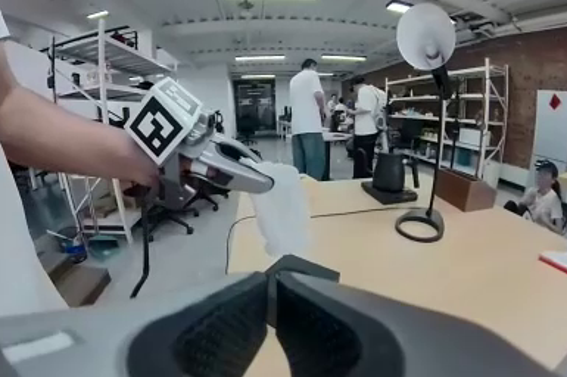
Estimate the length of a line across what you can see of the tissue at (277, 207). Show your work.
Physical size ≈ 7.8 cm
Edges: (254, 211), (308, 204)
Size in the image = √((308 - 254)² + (211 - 204)²) = 54 px
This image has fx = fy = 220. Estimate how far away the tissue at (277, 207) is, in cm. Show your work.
Distance from the camera = focal length · physical size / size in the image = 220 · 7.8 / 54 = 31.8 cm
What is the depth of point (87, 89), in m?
1.523
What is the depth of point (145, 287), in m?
1.294
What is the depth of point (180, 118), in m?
0.225
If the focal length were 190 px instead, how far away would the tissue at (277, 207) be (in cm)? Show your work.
Distance from the camera = focal length · physical size / size in the image = 190 · 7.8 / 54 = 27.4 cm
